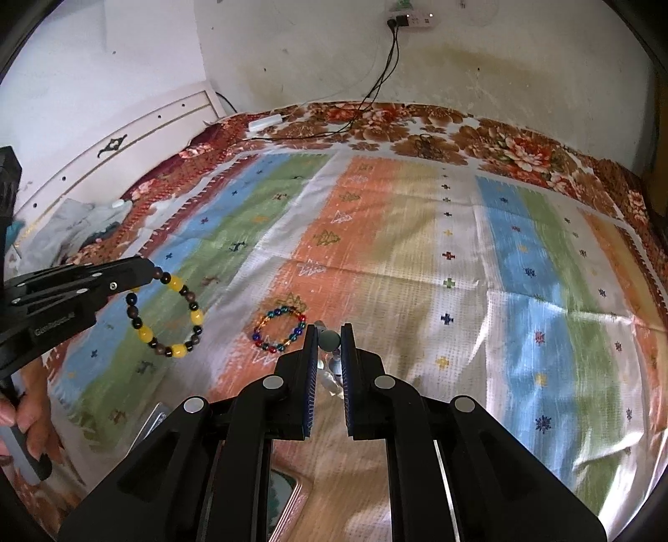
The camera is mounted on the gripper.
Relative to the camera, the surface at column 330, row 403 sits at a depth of 23.0 centimeters.
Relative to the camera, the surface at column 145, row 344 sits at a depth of 27.1 centimeters.
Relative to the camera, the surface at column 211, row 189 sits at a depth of 58.1 centimeters.
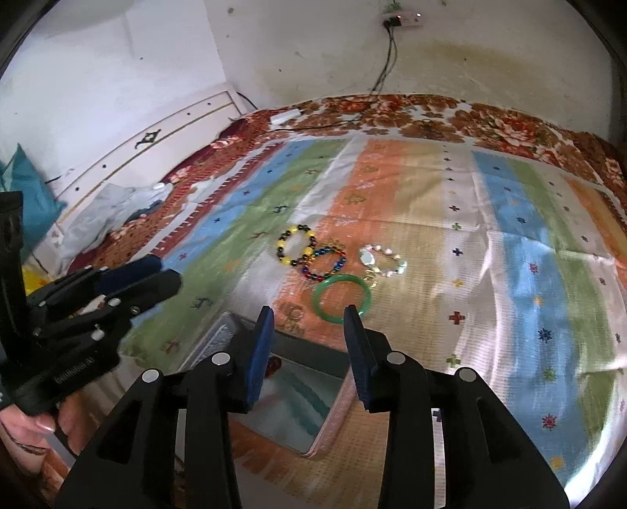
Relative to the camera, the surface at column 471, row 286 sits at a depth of 26.3 centimeters.
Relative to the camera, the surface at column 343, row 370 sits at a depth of 20.2 centimeters.
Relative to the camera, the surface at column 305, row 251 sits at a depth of 36.4 centimeters.
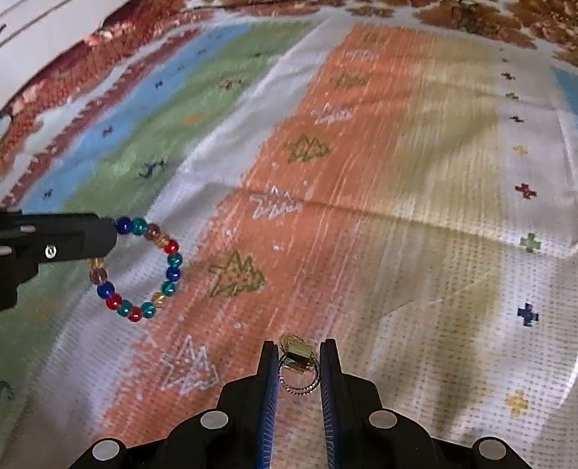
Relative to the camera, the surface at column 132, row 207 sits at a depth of 29.3 centimeters.
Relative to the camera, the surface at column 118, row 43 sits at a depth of 65.5 centimeters.
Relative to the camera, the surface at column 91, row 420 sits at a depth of 17.6 centimeters.
